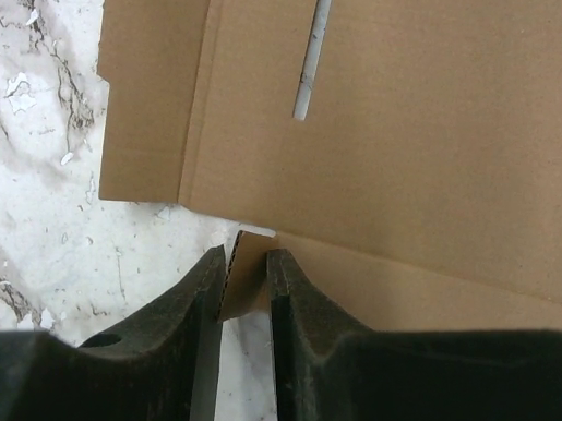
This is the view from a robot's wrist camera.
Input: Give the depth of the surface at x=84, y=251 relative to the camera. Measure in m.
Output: Roughly 0.167 metres.
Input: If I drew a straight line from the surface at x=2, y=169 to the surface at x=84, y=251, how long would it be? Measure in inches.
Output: Roughly 1.9 inches.
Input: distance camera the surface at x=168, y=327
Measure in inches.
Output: Roughly 3.1 inches.
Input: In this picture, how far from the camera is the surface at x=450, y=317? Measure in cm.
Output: Roughly 15.1 centimetres.
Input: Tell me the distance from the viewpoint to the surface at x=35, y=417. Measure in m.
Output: Roughly 0.032 metres.
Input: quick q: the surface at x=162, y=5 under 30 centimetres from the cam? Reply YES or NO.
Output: YES.
